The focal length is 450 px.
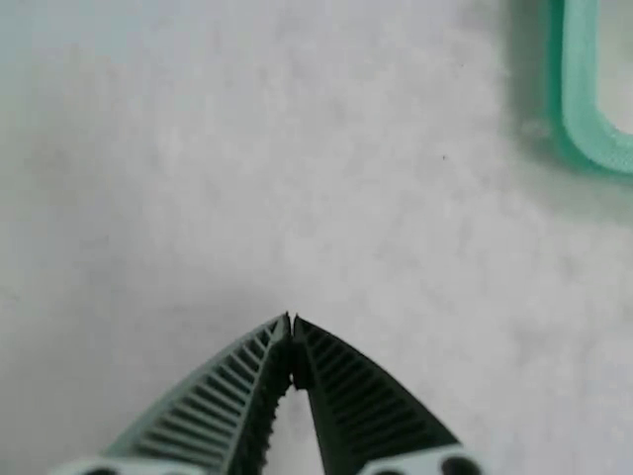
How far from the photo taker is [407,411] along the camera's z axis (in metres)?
0.090

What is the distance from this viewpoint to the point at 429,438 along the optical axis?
0.084 meters

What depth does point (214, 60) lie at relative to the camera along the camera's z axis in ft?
0.547

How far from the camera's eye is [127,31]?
167mm

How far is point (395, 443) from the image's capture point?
0.084 m

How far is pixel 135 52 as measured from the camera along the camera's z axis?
0.548ft

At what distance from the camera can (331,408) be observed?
94mm

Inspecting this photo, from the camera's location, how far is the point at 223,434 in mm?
86
